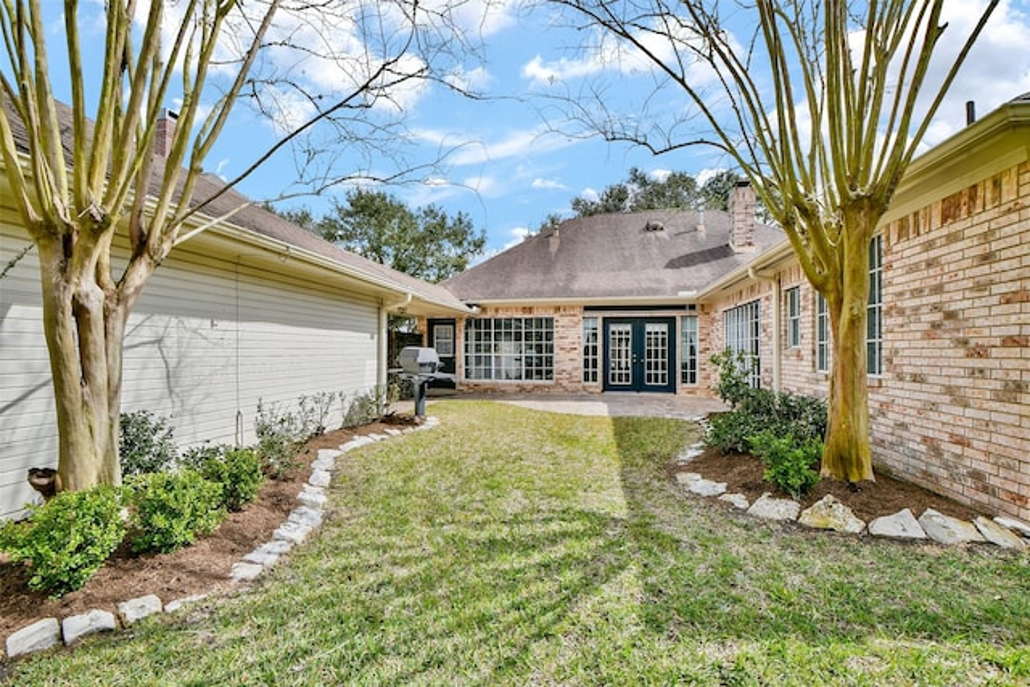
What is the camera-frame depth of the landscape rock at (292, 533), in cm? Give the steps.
Edges: (274, 530), (308, 534)
Actual size across the view ≈ 23.7 cm
Apparent size = √((308 − 274)² + (534 − 530)²) = 34 px
Focal length ≈ 510 px
Distance = focal length × actual size ÷ apparent size = 510 × 23.7 ÷ 34 = 355.5 cm
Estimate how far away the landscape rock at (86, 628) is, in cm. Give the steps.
Edges: (62, 633), (115, 615)
Actual size across the view ≈ 25.1 cm
Apparent size = √((115 − 62)² + (633 − 615)²) = 56 px
Distance = focal length × actual size ÷ apparent size = 510 × 25.1 ÷ 56 = 228.6 cm
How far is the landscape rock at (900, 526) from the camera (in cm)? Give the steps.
Edges: (867, 529), (923, 530)
Actual size across the view ≈ 36.7 cm
Apparent size = √((923 − 867)² + (530 − 529)²) = 56 px
Distance = focal length × actual size ÷ apparent size = 510 × 36.7 ÷ 56 = 334.2 cm
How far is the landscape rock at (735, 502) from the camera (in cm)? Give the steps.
Edges: (717, 497), (750, 505)
Actual size across the view ≈ 26.3 cm
Apparent size = √((750 − 717)² + (505 − 497)²) = 34 px
Distance = focal length × actual size ÷ apparent size = 510 × 26.3 ÷ 34 = 394.5 cm
